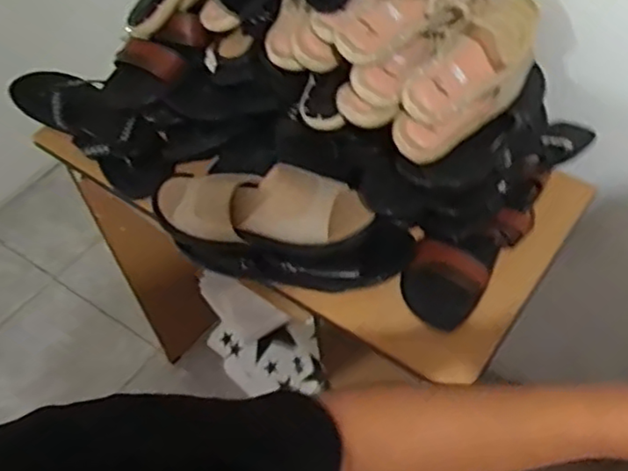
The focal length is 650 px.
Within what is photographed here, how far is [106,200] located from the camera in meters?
1.17

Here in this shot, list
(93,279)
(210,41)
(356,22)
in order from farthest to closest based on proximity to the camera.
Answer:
1. (93,279)
2. (210,41)
3. (356,22)

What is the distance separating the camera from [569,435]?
34.5 cm

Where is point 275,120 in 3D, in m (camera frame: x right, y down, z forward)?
(-0.052, -0.155, 0.886)

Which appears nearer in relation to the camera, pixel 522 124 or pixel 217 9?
pixel 522 124

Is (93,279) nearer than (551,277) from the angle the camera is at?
No

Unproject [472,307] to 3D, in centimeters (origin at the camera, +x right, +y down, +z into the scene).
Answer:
(19.9, 8.9, 80.5)

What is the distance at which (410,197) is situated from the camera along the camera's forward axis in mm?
782

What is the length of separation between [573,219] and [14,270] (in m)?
1.38

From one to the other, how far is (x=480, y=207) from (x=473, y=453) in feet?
1.52

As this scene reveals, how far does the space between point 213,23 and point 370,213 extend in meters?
0.32

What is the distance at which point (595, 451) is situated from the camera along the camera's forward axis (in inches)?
13.37

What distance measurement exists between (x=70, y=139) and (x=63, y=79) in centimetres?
12.9

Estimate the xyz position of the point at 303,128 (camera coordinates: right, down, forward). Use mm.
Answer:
(-14, -143, 876)

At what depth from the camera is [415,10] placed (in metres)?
0.73

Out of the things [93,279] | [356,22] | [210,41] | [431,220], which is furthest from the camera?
[93,279]

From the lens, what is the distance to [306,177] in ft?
2.68

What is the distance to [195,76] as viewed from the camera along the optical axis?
0.93 meters

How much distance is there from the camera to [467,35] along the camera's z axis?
765 mm

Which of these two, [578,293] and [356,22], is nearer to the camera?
[356,22]

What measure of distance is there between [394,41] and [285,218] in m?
0.24

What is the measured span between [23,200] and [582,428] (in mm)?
1818

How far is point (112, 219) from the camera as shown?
1203 millimetres
